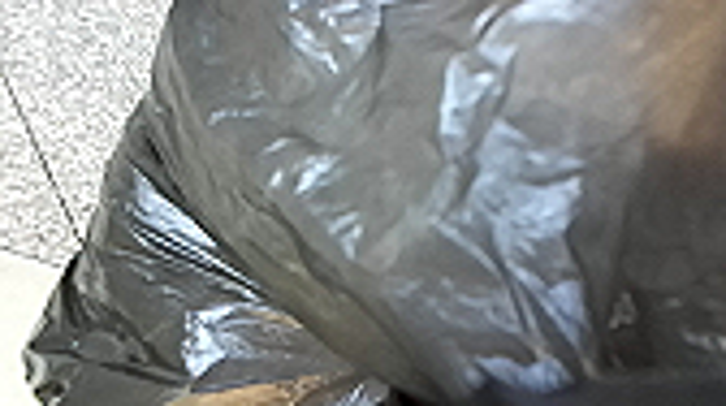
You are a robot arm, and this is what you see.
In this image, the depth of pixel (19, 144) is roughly 65 centimeters.
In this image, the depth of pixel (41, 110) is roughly 66 centimeters.
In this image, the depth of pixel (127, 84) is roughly 71 centimeters.
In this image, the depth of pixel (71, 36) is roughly 68 centimeters.
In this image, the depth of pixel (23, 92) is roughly 65 centimeters.
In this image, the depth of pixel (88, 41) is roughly 69 centimeters.
